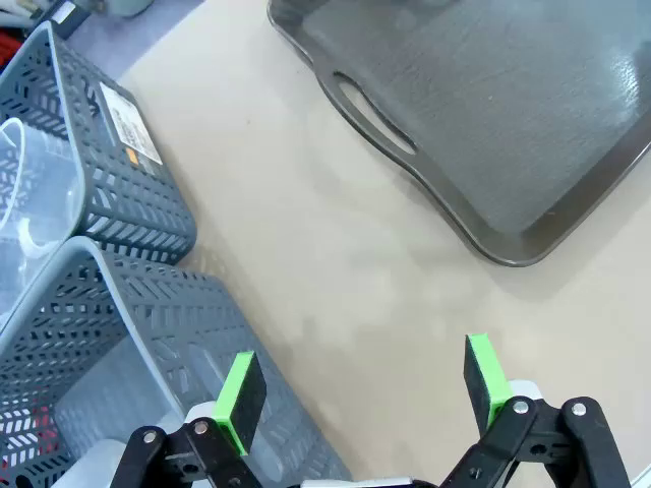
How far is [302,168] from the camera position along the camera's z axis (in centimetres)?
26.7

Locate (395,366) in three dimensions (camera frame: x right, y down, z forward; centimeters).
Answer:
(4.4, 7.9, 23.8)

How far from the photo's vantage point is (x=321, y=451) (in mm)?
222

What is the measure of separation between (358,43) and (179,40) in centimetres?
18.9

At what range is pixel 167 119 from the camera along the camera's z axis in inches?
11.91

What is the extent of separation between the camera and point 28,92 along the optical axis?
24.1cm

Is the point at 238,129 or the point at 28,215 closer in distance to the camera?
the point at 28,215

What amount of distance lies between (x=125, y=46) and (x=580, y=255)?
220.0 centimetres

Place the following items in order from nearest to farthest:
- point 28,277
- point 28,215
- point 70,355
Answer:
point 28,215 → point 70,355 → point 28,277

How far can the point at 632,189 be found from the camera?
20.7 cm

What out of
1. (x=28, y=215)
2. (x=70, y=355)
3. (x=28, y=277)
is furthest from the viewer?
(x=28, y=277)

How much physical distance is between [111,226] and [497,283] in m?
0.240

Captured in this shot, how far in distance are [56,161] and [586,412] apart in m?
0.330

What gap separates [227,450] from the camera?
0.085 metres

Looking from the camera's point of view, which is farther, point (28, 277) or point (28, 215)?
point (28, 277)

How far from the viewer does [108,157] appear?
0.644 feet

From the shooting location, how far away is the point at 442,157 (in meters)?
0.239

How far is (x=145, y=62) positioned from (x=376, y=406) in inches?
15.24

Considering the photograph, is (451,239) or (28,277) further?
(28,277)

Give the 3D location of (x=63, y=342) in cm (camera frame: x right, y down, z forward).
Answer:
(-19.7, 6.8, 21.8)

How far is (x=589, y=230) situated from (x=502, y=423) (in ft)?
0.658

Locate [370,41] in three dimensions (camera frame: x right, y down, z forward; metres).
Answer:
(0.033, -0.165, 0.259)

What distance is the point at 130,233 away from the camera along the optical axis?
201 millimetres
